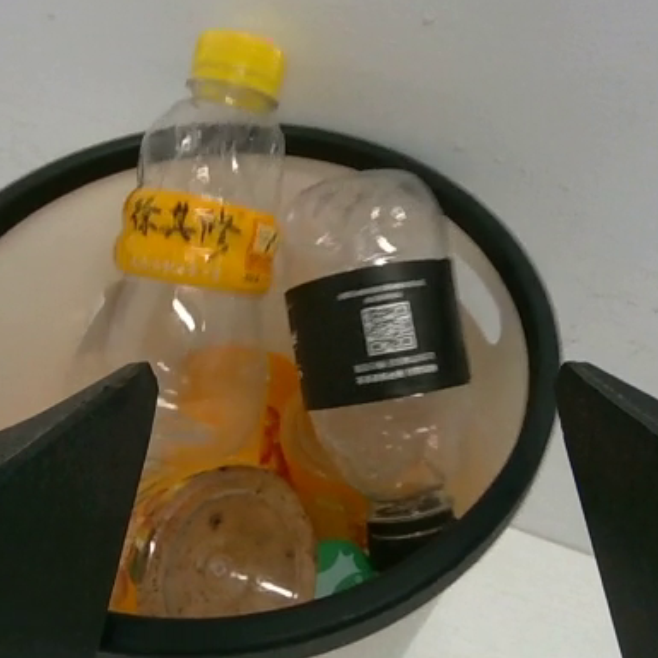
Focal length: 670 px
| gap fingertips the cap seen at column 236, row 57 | 6.0 in |
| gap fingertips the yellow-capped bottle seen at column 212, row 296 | 3.2 in |
